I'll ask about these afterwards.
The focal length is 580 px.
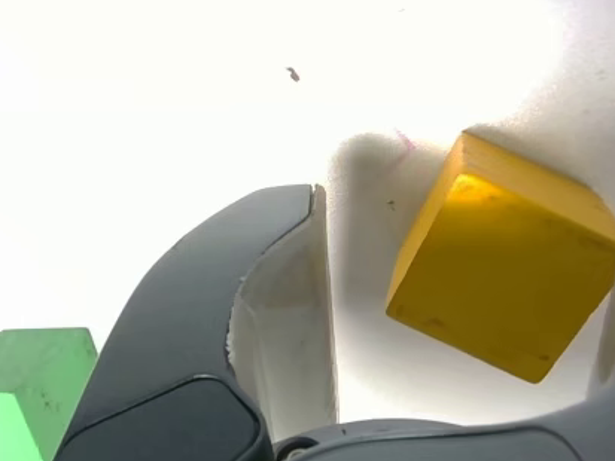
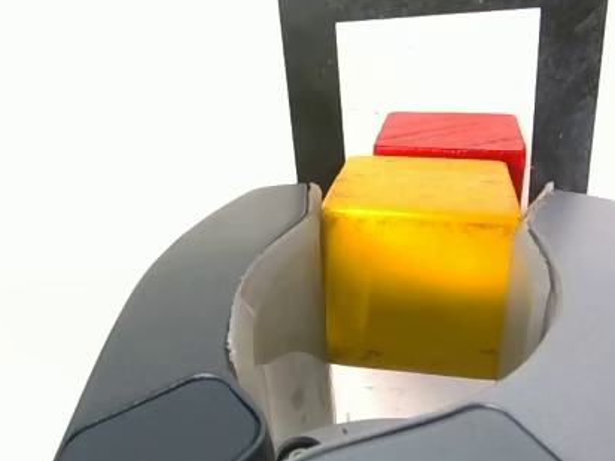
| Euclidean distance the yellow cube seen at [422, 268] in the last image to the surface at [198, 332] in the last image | 47 mm |
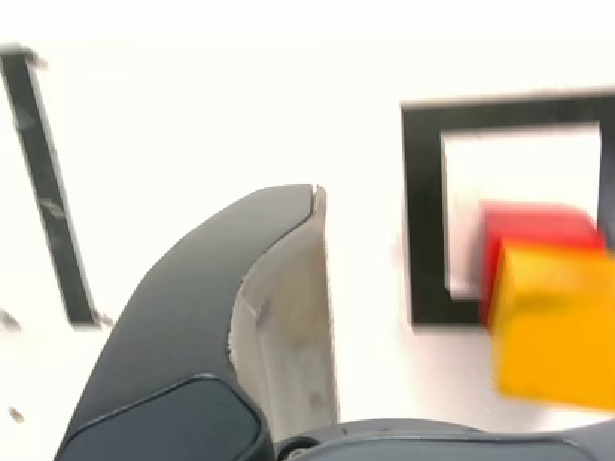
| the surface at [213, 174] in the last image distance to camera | 274 mm |
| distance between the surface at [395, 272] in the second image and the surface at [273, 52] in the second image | 109 mm |
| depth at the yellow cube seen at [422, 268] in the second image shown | 109 mm |
